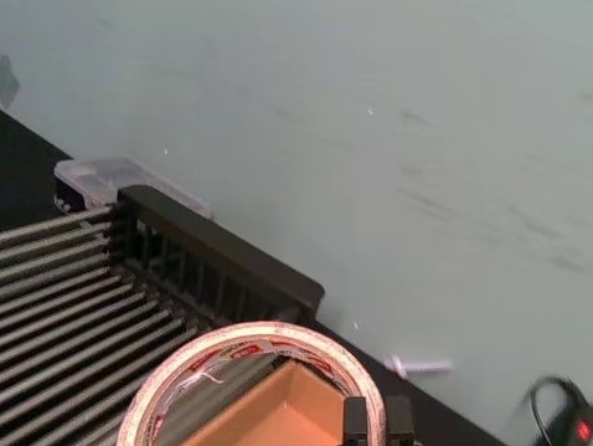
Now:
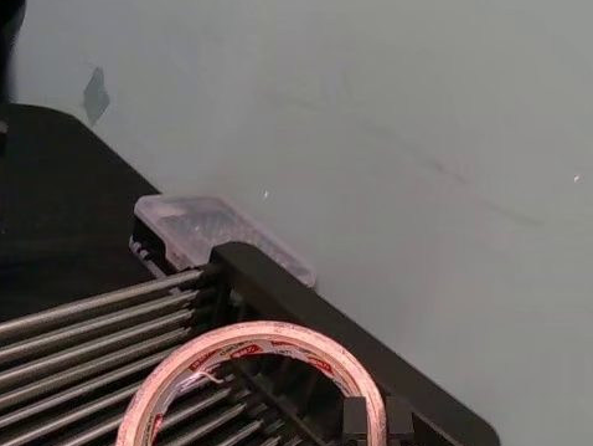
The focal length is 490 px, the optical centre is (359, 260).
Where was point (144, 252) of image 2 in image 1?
[67, 206]
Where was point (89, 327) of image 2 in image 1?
[27, 248]
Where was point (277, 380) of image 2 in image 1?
[179, 282]
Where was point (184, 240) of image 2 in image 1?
[98, 192]
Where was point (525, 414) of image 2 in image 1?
[365, 288]
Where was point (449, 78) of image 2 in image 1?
[282, 46]
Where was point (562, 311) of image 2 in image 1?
[375, 208]
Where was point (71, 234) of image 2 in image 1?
[1, 198]
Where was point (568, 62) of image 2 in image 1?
[354, 29]
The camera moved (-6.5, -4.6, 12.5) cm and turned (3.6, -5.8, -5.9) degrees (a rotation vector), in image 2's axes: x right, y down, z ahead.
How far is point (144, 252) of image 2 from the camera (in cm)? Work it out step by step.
Match in image 1: (67, 206)
Lens distortion: small
Without the rotation = (67, 206) rotated by (-3.6, 5.8, 5.9) degrees = (137, 213)
Disparity in y = 213 - 252 = -39 px
Pixels from centre = 213 - 260 = -47 px
Depth = (focal length * move down - pixels from centre * move ahead) / disparity = (490 * (-4.6) - (-47) * 12.5) / (-39) = (-2254 - (-587.5)) / (-39) = -1666.5 / (-39) = 42.7 cm
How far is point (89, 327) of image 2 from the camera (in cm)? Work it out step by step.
Match in image 1: (27, 248)
Lens distortion: small
Without the rotation = (27, 248) rotated by (-3.6, 5.8, 5.9) degrees = (97, 249)
Disparity in y = 249 - 327 = -78 px
Pixels from centre = 249 - 260 = -11 px
Depth = (focal length * move down - pixels from centre * move ahead) / disparity = (490 * (-4.6) - (-11) * 12.5) / (-78) = (-2254 - (-137.5)) / (-78) = -2116.5 / (-78) = 27.1 cm
